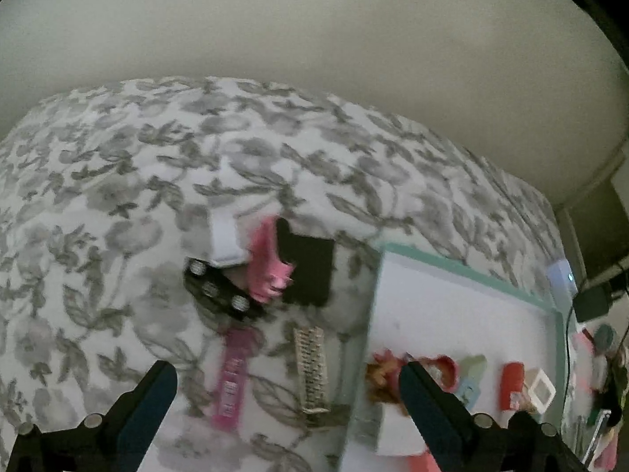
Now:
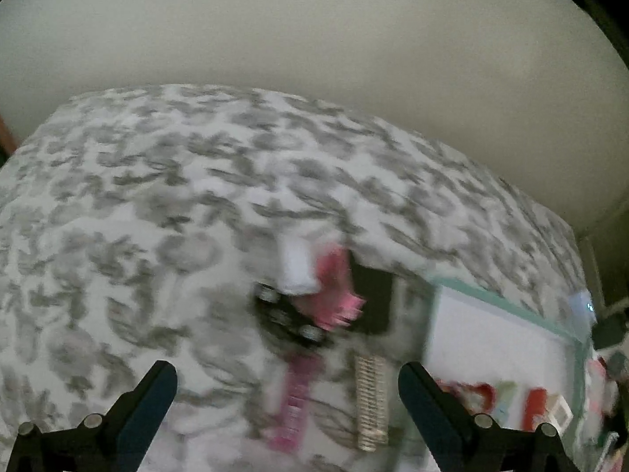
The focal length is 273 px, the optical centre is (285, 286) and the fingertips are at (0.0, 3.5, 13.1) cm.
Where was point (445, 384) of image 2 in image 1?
[398, 358]
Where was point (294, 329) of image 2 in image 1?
[224, 301]
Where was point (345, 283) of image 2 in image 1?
[275, 252]
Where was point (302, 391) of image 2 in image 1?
[238, 365]
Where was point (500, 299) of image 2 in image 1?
[464, 268]
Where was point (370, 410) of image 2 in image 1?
[311, 385]
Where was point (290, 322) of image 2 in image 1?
[218, 294]
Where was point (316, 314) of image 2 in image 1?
[249, 286]
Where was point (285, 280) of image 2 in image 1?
[214, 252]
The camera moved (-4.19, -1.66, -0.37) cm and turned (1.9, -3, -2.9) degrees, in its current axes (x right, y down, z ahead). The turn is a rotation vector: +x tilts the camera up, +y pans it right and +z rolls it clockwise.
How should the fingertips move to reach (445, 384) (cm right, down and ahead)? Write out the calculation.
In image 1: (398, 358)
Lens distortion: too large to triangulate
Depth ≈ 19.2 cm
Right of the camera ≈ 13.5 cm
Down from the camera ≈ 8.3 cm
From the fingertips = (right, down, depth) − fingertips = (13.5, 8.3, 19.2) − (0.0, 3.5, 13.1) = (13.5, 4.8, 6.1) cm
Between the fingers? no
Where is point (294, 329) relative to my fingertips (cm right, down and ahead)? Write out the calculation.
In image 1: (224, 301)
Lens distortion: small
With the camera's turn undone = (224, 301) rotated by (-1.9, 3, 2.9) degrees = (238, 307)
Shift in x = 238 − 294 = -56 px
Pixels from centre = 238 − 285 = -47 px
Depth = (focal length × move right − pixels from centre × move ahead) / shift = (273 × (-4.19) − (-47) × (-0.37)) / (-56) = (-1143.87 − 17.39) / (-56) = -1161.26 / (-56) = 20.7 cm
Right of the camera = (x − centre x) × depth / focal length = (294 − 285) × 20.7 / 273 = 0.7 cm
Down from the camera = (y − centre y) × depth / focal length = (329 − 286) × 20.7 / 273 = 3.3 cm
From the fingertips = (right, down, depth) − fingertips = (0.7, 3.3, 20.7) − (0.0, 3.5, 13.1) = (0.7, -0.2, 7.6) cm
Between the fingers? no
